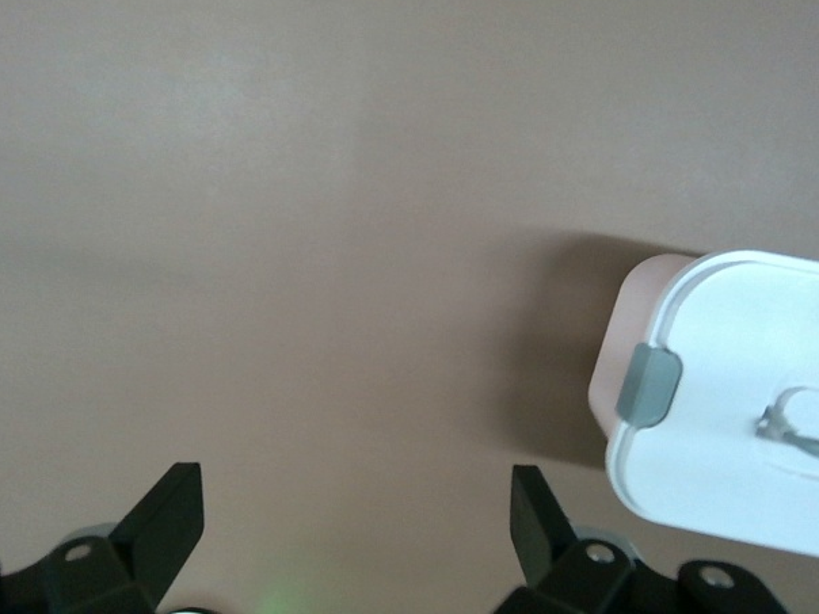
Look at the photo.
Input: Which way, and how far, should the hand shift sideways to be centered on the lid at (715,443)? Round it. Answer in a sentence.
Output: Compared with the fingertips, the lid at (715,443) sits off to the side by 0.27 meters to the right.
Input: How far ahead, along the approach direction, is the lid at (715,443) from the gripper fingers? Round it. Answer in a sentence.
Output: To be level with the lid at (715,443), the gripper must still advance 0.25 meters.
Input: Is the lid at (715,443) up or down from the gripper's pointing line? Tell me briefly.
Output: Move the gripper down.
